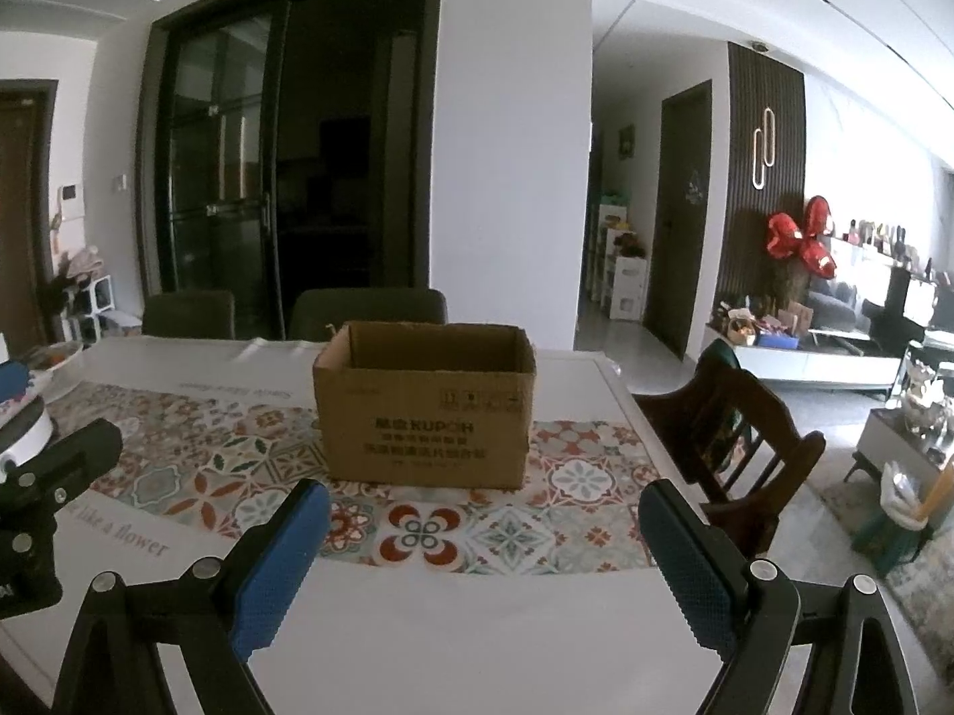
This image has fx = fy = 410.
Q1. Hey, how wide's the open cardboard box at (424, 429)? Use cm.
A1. about 22.7 cm

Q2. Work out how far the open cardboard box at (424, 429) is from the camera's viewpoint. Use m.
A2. about 0.426 m

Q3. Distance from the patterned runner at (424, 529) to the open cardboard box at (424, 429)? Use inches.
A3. about 4.1 in

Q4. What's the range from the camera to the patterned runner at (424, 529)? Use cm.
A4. about 40.1 cm

